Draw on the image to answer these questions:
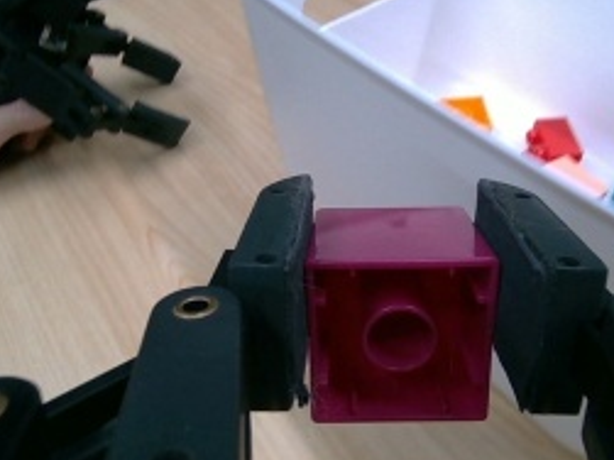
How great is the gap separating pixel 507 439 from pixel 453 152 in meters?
0.144

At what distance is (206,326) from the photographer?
7.0 centimetres

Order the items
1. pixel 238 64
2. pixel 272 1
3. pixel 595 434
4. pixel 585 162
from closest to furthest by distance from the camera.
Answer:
1. pixel 595 434
2. pixel 272 1
3. pixel 585 162
4. pixel 238 64

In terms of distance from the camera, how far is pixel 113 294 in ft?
1.012

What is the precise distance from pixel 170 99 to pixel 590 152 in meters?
0.308

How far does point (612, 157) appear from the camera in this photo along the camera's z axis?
309 mm

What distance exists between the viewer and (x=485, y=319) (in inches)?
3.52

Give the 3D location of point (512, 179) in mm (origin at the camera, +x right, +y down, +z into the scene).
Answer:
(56, -14, 141)

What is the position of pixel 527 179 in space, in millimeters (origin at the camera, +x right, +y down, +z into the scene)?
(58, -13, 136)

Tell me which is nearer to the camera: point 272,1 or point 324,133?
point 272,1

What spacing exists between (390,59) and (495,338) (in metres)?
0.284

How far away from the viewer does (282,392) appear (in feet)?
0.272

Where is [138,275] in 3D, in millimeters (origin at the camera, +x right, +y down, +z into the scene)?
(-96, 26, 315)

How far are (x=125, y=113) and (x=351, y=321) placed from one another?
0.292 m

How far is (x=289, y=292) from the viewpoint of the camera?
0.078 m

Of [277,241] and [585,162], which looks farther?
[585,162]

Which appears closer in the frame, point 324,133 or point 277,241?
point 277,241

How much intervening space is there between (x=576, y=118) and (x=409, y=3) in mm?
128

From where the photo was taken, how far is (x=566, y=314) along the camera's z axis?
0.073 metres

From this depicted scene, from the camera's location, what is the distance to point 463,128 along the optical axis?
0.145 m

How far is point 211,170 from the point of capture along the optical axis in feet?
1.195

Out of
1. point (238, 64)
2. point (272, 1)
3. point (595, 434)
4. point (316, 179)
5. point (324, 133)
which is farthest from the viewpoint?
point (238, 64)

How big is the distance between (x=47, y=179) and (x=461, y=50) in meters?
0.299
